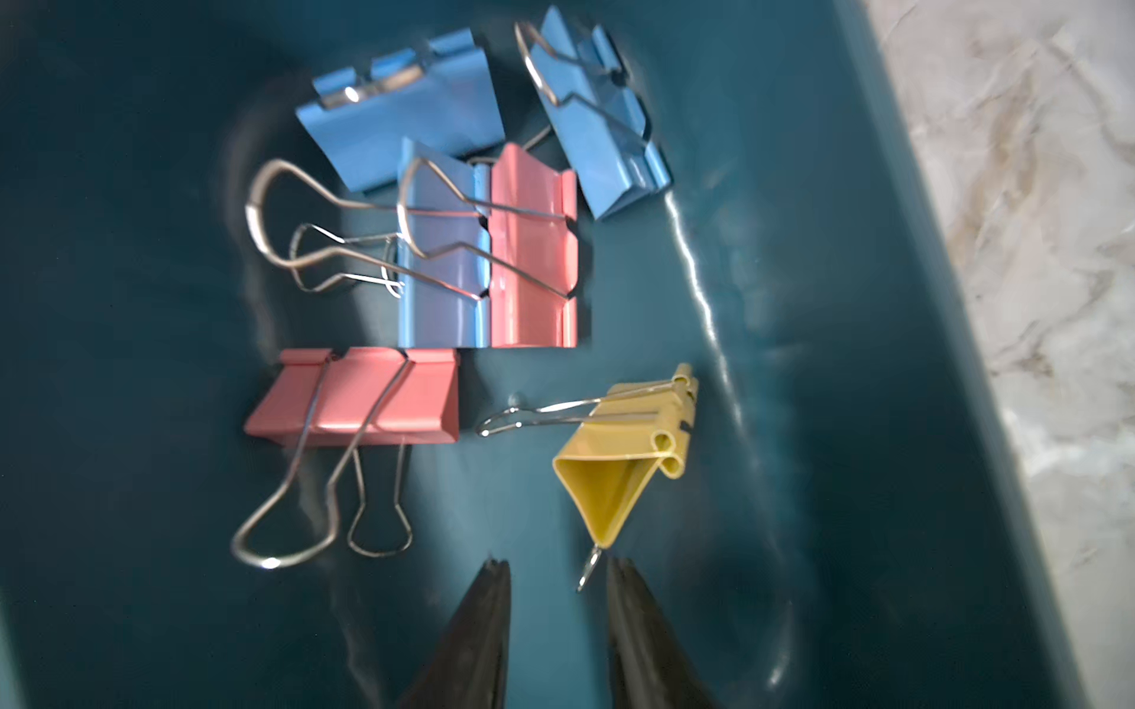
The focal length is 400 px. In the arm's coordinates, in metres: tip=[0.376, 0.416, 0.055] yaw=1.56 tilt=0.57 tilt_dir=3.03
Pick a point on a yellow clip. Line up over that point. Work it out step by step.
Yellow clip: pixel (613, 485)
Where the gripper would land: (555, 534)
Error right in the image ≈ 0.010 m
Error up in the image ≈ 0.023 m
Image right, in the arm's axes = (cos(yaw), sin(yaw)) = (cos(1.56), sin(1.56)) = (0.011, 1.000)
Image up, in the arm's axes = (-sin(yaw), cos(yaw)) = (-1.000, 0.011)
Move = error right × image right + error up × image up = 0.010 × (0.011, 1.000) + 0.023 × (-1.000, 0.011) = (-0.023, 0.010) m
New position = tip + move = (0.376, 0.416) + (-0.023, 0.010) = (0.353, 0.426) m
Distance to move = √((-0.023)² + 0.010²) = 0.025 m
Already lined up (within 0.02 m)? 0.025 ≥ 0.02, so no
